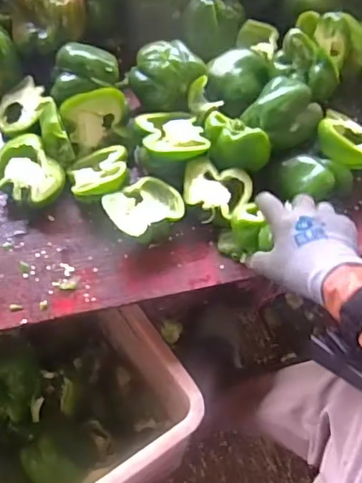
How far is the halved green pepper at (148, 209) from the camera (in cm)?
61.6
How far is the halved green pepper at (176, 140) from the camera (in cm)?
64.1
